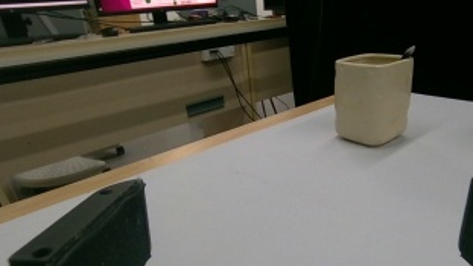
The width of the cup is 9.6 cm.
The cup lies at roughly 40.8 cm from the camera.
